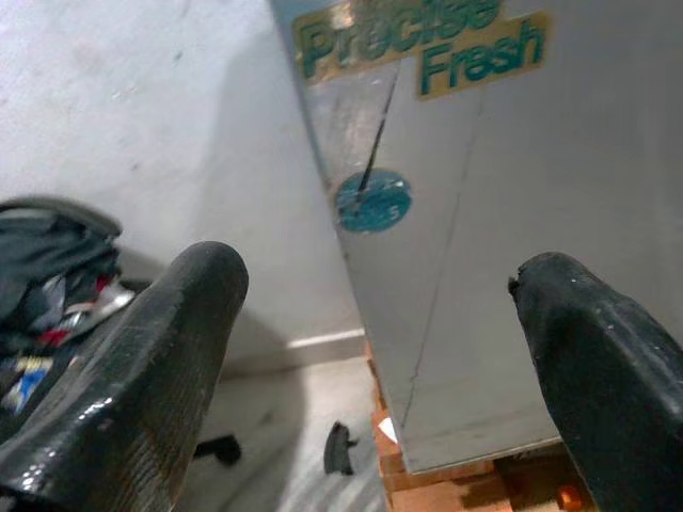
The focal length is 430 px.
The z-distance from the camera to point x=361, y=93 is 36.6cm.
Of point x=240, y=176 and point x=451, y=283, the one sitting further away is point x=240, y=176.
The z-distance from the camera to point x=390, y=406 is 58.7cm.
